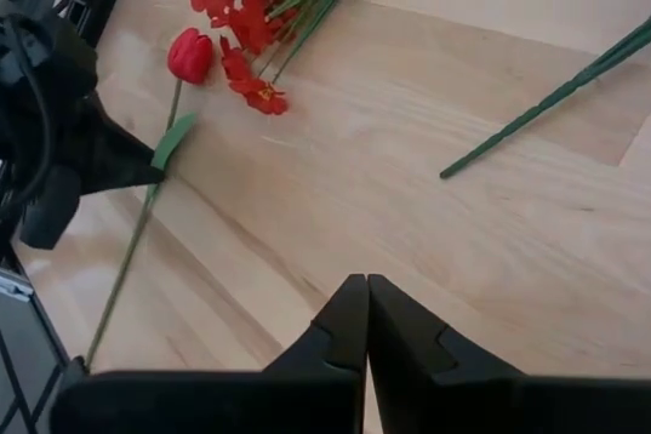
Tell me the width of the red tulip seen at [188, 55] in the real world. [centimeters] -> 3.9 cm
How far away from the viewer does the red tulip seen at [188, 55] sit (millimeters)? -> 336 mm
